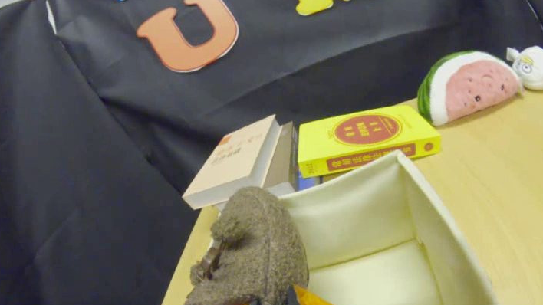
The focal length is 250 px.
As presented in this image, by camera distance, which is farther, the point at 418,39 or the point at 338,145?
the point at 418,39

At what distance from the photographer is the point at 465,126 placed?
15.88 inches

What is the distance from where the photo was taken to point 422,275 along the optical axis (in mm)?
215

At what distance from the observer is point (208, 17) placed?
0.66 metres

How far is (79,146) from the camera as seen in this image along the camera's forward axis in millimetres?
665

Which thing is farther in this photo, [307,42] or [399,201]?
[307,42]

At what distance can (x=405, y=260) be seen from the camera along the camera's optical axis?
0.808ft

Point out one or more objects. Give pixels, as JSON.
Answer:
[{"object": "open cream storage box", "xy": [447, 260]}, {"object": "brown suede shoe", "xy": [255, 252]}]

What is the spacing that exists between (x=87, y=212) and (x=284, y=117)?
76.1 centimetres

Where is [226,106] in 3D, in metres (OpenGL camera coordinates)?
(-0.147, 0.174, -0.795)

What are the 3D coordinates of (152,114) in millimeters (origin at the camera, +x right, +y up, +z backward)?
(-425, 166, -805)

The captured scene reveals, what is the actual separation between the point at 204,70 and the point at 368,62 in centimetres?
51.3

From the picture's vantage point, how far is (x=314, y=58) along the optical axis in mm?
691

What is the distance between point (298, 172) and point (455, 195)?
0.30m

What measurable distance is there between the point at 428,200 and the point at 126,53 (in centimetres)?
97.5

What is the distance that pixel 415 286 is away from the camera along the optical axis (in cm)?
20.9

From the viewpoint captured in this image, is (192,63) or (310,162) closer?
(310,162)

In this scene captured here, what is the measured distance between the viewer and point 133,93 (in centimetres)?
77.4
